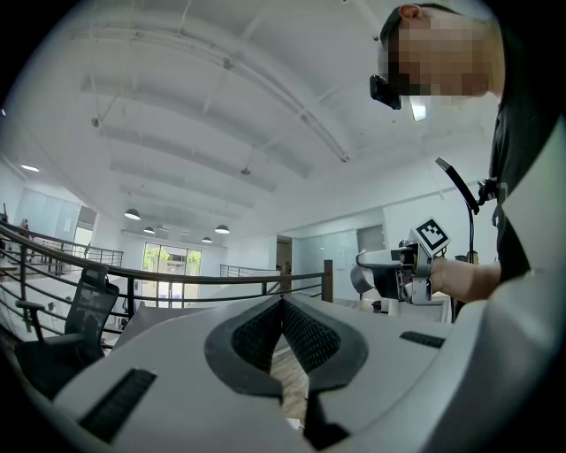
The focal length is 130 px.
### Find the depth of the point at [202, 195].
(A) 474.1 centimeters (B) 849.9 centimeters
A

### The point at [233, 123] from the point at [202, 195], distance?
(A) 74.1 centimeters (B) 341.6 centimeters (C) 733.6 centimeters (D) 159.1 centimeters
B

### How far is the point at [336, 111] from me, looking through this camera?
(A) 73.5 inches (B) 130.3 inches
A

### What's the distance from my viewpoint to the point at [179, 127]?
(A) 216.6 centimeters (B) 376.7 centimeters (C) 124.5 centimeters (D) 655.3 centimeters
A

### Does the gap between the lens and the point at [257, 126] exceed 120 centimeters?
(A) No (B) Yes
B

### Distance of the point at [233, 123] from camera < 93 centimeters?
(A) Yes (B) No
B

